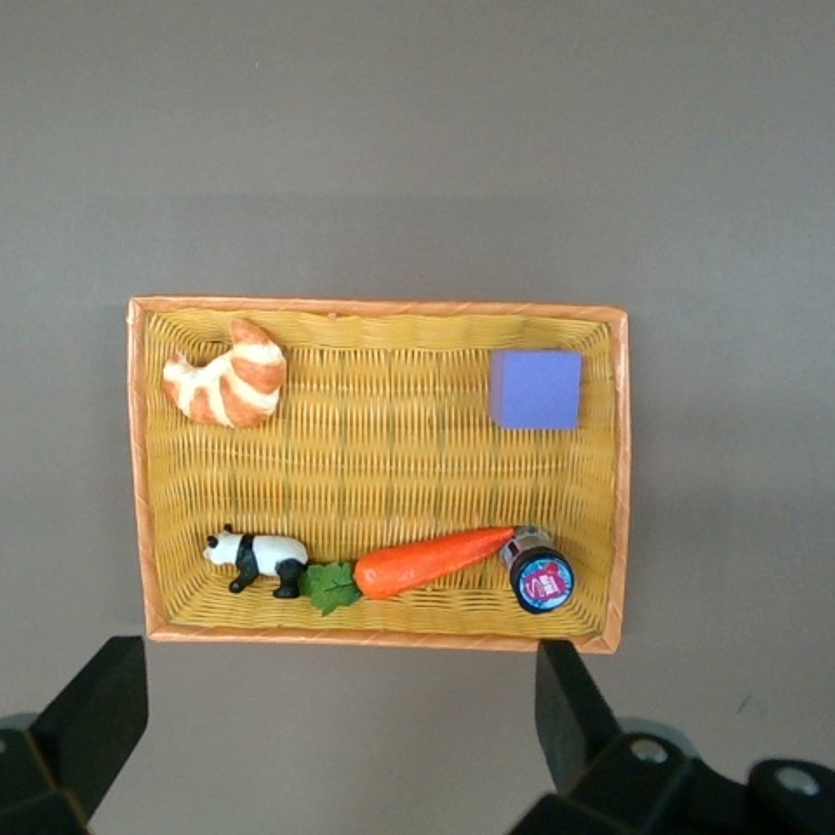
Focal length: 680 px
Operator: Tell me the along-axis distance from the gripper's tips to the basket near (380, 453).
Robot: About 0.439 metres
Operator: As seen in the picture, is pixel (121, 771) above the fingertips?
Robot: No
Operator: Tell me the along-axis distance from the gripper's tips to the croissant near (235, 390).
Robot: About 0.390 metres
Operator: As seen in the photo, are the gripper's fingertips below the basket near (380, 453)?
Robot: Yes
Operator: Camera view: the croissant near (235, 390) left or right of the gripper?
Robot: Left
